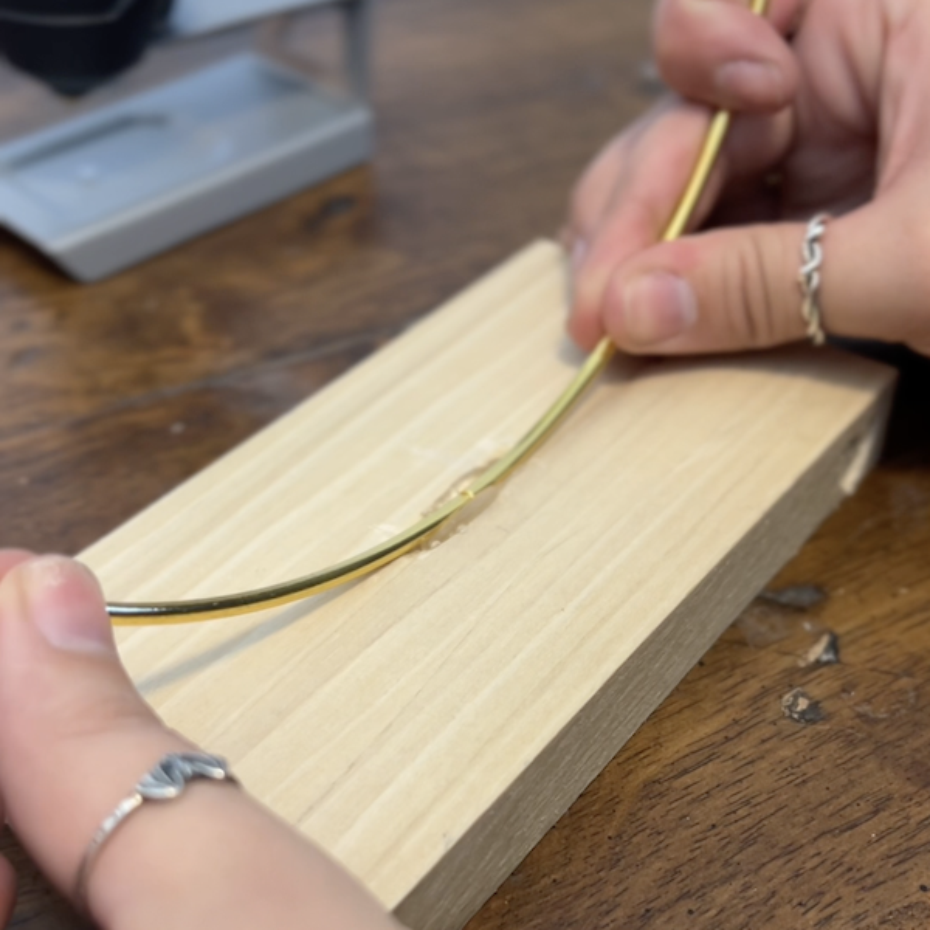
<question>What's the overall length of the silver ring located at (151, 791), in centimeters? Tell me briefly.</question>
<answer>Measured along its longest side, the silver ring located at (151, 791) is about 1.9 cm.</answer>
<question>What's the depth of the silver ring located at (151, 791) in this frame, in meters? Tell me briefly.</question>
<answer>The camera is separated from the silver ring located at (151, 791) by 0.161 m.</answer>
